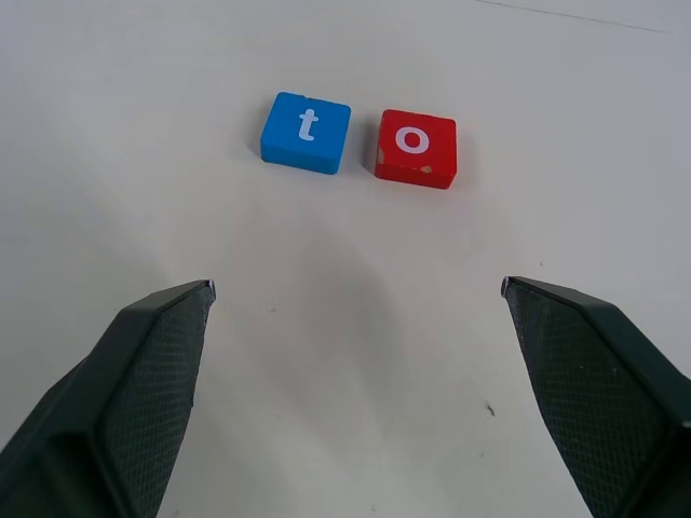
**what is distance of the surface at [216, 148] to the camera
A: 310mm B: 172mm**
B

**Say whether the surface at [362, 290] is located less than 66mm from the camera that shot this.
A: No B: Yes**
A

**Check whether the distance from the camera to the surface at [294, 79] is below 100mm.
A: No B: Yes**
A

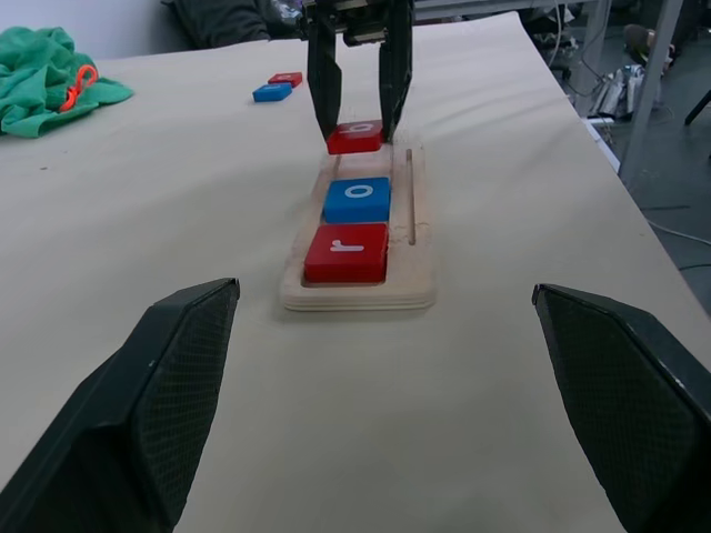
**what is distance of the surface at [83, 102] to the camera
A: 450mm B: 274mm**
A

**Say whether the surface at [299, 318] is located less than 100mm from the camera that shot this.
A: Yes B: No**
B

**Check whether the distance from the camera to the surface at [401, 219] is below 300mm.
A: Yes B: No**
A

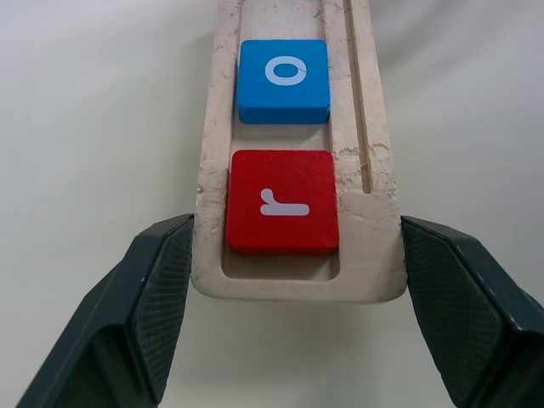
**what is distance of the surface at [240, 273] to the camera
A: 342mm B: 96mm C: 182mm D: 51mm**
B

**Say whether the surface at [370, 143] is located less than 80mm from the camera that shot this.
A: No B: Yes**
A

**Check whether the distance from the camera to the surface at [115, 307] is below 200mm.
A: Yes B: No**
A

